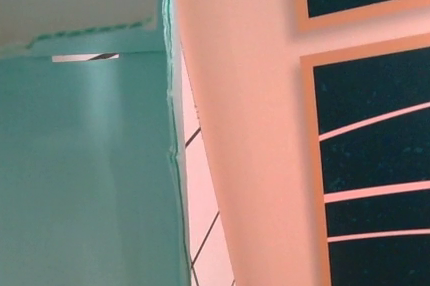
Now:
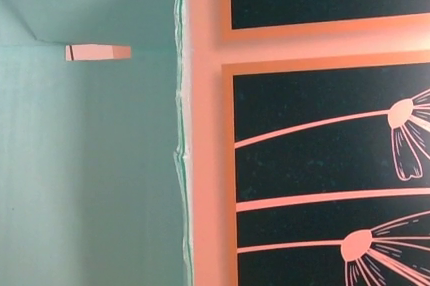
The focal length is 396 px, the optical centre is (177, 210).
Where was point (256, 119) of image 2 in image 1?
[341, 109]
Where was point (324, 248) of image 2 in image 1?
[426, 236]
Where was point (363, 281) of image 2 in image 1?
out of view
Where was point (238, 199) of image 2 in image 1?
[326, 191]
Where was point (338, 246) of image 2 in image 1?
out of view
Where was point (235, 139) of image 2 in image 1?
[319, 132]
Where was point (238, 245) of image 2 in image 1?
[328, 234]
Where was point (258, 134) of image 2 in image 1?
[345, 125]
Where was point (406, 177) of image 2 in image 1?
out of view
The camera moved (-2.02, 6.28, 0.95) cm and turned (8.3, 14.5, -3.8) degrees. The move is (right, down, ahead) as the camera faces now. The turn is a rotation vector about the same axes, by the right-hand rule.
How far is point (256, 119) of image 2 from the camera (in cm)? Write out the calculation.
In image 1: (341, 109)
Lens distortion: small
With the camera's turn undone = (341, 109) rotated by (-8.3, -14.5, 3.8) degrees = (234, 180)
Parallax in y = 180 - 119 = 61 px
Pixels from centre = 180 - 210 = -30 px
Depth = (focal length × move down - pixels from centre × move ahead) / parallax = (396 × 6.28 - (-30) × 0.95) / 61 = (2486.88 - (-28.5)) / 61 = 2515.38 / 61 = 41.2 cm
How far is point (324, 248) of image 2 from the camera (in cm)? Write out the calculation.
In image 1: (426, 236)
Lens distortion: small
With the camera's turn undone = (426, 236) rotated by (-8.3, -14.5, 3.8) degrees = (303, 300)
Parallax in y = 300 - 248 = 52 px
Pixels from centre = 300 - 210 = 90 px
Depth = (focal length × move down - pixels from centre × move ahead) / parallax = (396 × 6.28 - 90 × 0.95) / 52 = (2486.88 - 85.5) / 52 = 2401.38 / 52 = 46.2 cm
